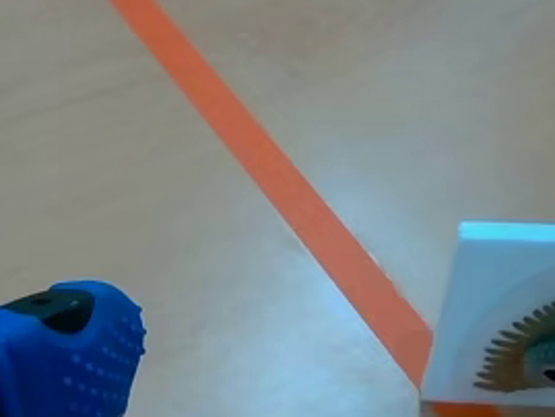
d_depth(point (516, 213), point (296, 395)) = 4.8 cm.
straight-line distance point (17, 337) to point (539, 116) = 31.4 cm.
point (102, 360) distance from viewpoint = 10.6 cm.
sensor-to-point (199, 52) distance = 38.9 cm.
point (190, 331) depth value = 29.8 cm.
